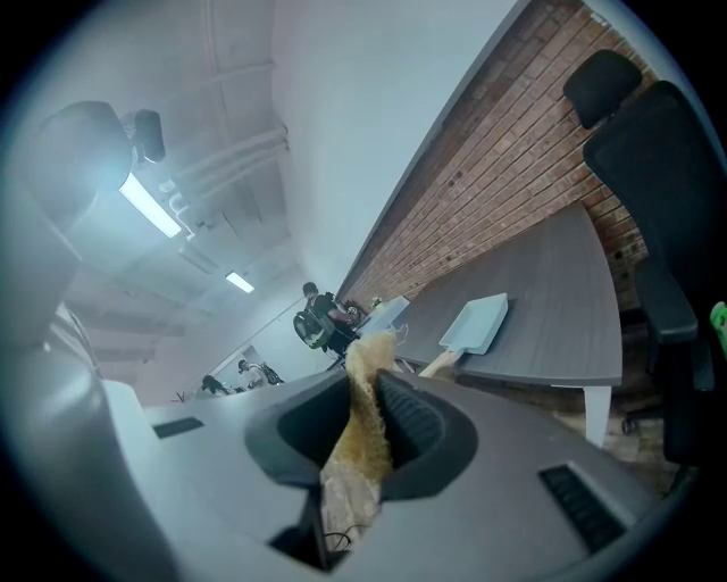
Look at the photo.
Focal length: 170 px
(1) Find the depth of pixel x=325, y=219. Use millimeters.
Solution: ~1955 mm
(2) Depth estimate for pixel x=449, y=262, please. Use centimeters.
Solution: ~116.6 cm
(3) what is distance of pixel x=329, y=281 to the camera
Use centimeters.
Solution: ~344.9 cm
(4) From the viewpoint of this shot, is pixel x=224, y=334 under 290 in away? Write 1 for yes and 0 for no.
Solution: 1
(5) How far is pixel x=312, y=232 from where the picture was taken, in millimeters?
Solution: ~2488 mm
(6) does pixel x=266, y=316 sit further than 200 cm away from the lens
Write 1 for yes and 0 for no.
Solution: 1
